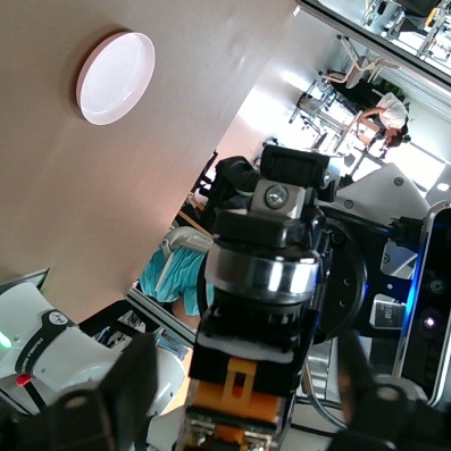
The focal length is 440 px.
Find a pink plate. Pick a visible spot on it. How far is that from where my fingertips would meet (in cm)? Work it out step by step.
Where the fingertips would meet: at (248, 349), depth ≈ 16.4 cm
Pink plate: at (117, 71), depth ≈ 78.7 cm
Forward = object depth - fingertip depth = 78.7 - 16.4 = 62.3 cm
Right of the fingertips ≈ -27.4 cm
Down from the fingertips ≈ -26.4 cm
Distance = sqrt(forward^2 + right^2 + down^2) = sqrt(62.3^2 + (-27.4)^2 + (-26.4)^2) = 73.0 cm
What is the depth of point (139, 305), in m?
1.571
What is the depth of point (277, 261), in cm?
21.8
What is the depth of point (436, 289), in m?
0.273
